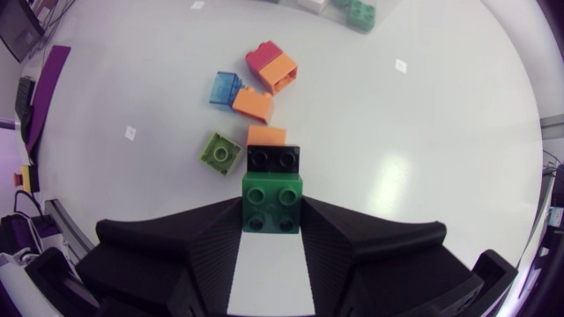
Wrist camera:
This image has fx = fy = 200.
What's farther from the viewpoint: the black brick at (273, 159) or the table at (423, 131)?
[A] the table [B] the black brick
[A] the table
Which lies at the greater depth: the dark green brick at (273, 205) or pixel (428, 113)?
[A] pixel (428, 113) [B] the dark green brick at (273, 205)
[A] pixel (428, 113)
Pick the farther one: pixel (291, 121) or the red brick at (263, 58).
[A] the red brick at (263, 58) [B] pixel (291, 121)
[B] pixel (291, 121)
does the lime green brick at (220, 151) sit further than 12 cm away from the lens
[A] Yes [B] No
[A] Yes
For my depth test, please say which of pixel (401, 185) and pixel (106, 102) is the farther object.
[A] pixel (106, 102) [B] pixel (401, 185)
[A] pixel (106, 102)
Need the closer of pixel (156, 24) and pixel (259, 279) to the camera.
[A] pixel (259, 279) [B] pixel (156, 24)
[A] pixel (259, 279)
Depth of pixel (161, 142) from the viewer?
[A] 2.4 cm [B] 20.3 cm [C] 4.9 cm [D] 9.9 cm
[B] 20.3 cm
